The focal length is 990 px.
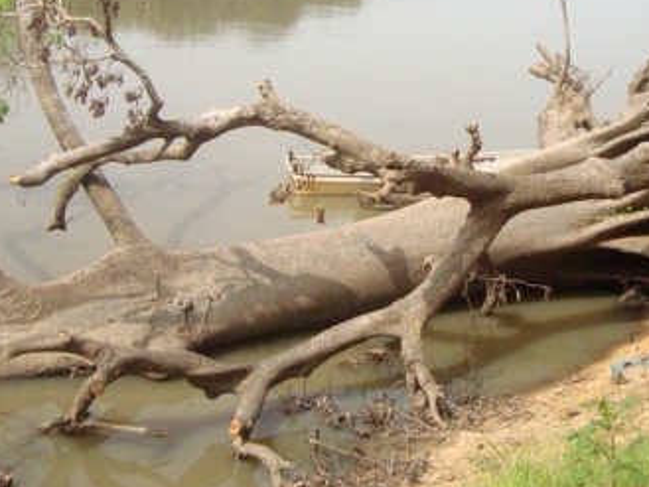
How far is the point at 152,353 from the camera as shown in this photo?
5750 millimetres

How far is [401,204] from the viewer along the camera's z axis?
9.94 metres

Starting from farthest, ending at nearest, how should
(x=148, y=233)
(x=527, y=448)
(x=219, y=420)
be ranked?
(x=148, y=233) → (x=219, y=420) → (x=527, y=448)

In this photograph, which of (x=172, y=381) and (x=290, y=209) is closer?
(x=172, y=381)

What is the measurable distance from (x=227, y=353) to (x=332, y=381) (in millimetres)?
796

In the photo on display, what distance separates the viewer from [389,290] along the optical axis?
24.6ft

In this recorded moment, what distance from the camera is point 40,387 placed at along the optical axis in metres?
6.61

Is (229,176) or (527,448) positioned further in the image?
(229,176)

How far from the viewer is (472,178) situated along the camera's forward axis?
6.48 m

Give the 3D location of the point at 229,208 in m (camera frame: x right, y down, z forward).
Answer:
(-0.94, -0.36, 9.91)

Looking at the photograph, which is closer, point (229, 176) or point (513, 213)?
point (513, 213)

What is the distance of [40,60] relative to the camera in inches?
288

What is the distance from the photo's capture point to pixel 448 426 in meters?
5.90

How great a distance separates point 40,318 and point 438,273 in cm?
263

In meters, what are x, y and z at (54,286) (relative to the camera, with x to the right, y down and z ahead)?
(-1.78, 0.28, 6.63)

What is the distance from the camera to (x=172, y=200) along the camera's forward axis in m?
10.0

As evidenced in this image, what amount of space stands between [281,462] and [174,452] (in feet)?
2.89

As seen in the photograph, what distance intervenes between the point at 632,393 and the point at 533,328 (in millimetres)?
1936

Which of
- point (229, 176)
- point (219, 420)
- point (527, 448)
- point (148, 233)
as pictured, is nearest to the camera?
point (527, 448)

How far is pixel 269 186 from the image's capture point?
1059 cm

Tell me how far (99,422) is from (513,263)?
3.50m

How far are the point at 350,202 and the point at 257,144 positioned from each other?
6.61 feet

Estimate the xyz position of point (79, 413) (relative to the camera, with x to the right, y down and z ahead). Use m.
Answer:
(-1.40, 0.97, 5.80)
